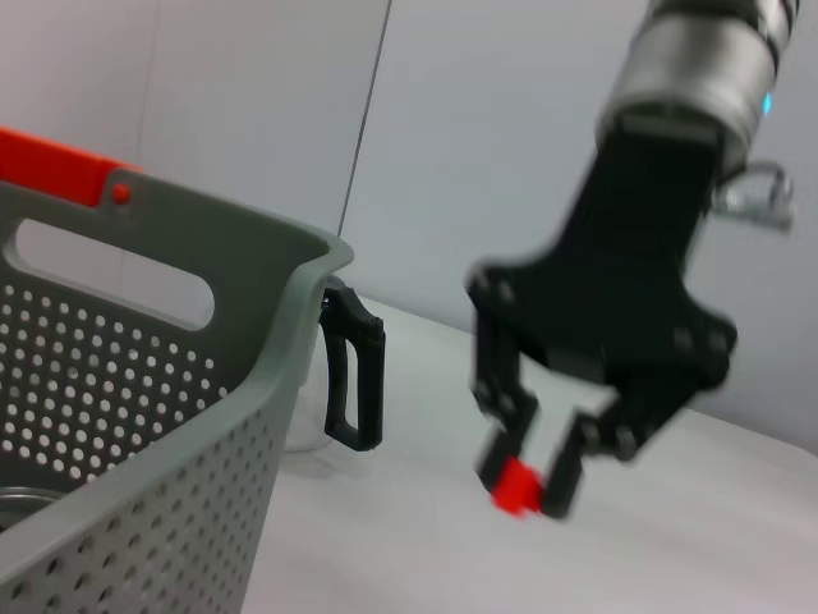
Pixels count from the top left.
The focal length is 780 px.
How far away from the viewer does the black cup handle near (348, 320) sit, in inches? 19.7 inches
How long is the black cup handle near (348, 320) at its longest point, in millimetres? 108 millimetres
